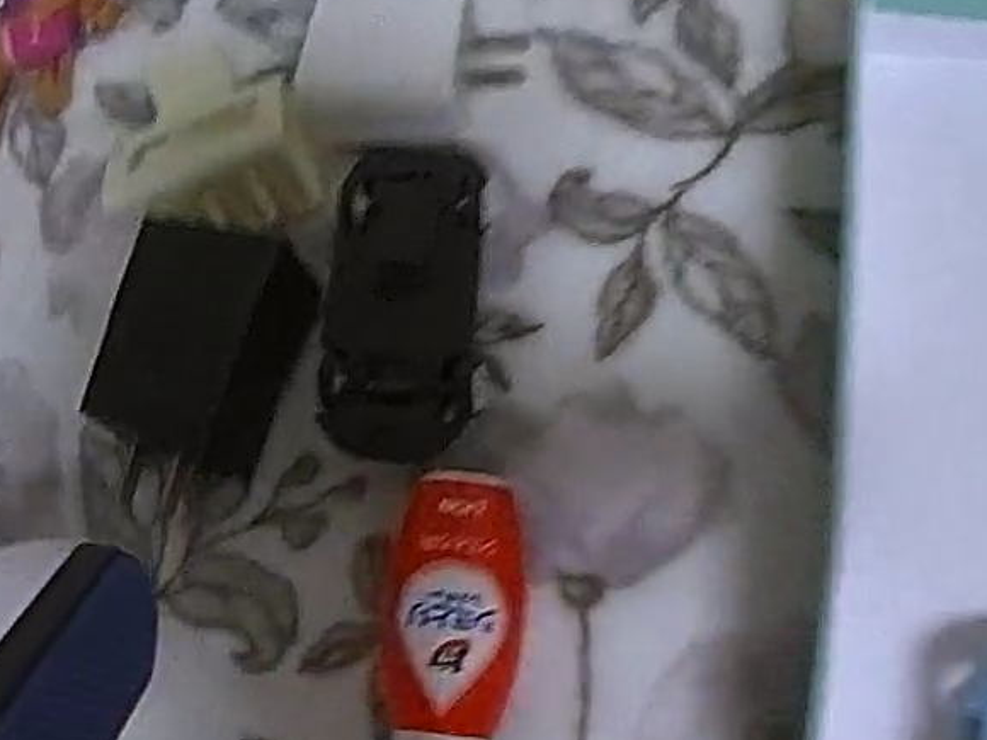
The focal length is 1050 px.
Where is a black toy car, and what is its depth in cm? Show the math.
Pixel: (410, 296)
Edges: (321, 302), (479, 308)
Span in pixels = sqrt((479 - 321)**2 + (308 - 302)**2) = 158 px
Actual span ~ 3.5 cm
Depth = focal length * actual span / span in pixels = 1050 * 3.5 / 158 = 23.3 cm
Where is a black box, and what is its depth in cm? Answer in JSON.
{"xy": [196, 339], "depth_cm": 21.9}
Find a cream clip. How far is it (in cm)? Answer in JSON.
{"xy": [211, 140], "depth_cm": 24.9}
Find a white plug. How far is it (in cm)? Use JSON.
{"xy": [388, 55], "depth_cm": 25.8}
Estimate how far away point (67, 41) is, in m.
0.303
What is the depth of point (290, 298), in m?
0.235
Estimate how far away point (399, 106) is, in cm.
25.6
